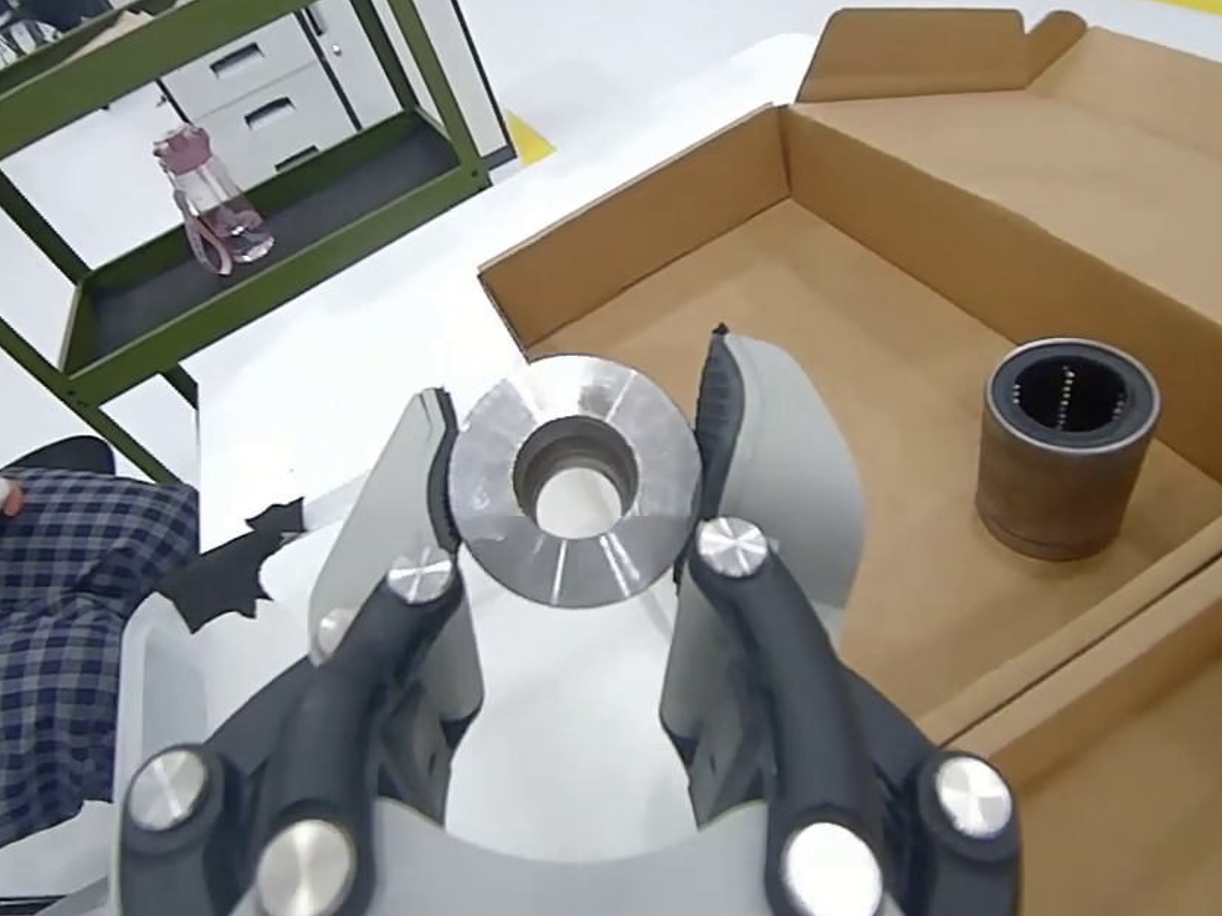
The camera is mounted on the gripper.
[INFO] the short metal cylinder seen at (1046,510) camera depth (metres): 0.243
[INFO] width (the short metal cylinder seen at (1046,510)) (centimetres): 5.2
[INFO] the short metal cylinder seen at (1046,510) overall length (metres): 0.083
